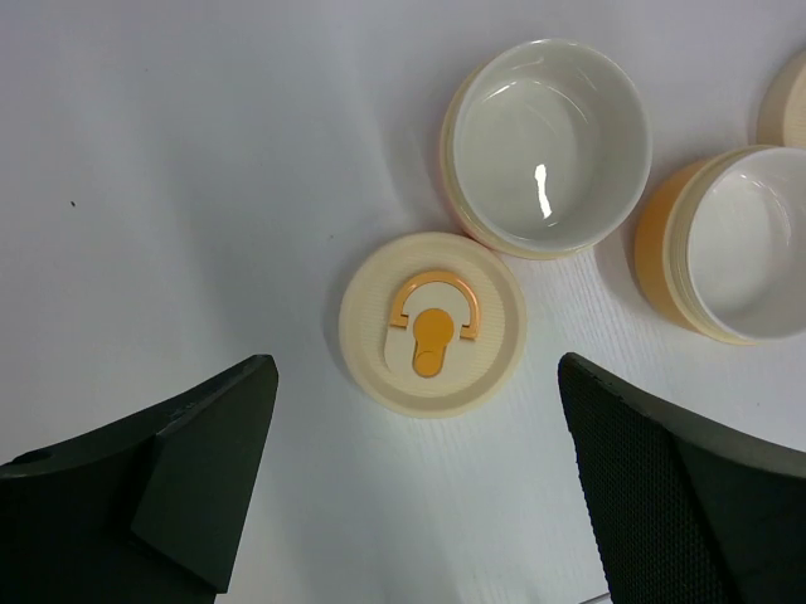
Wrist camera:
Is the bowl @ (547, 145) wider than 6.2 in in width? Write 1 for yes and 0 for no.
0
To move the bowl @ (547, 145) onto the spot where the lid @ (432, 320) is, which way and how far in camera left/right, up/down and forward/back? Measure in inches. Round it.
left: 3, then down: 4, then back: 0
Does the lid come in wider than 10 in? Write 1 for yes and 0 for no.
0
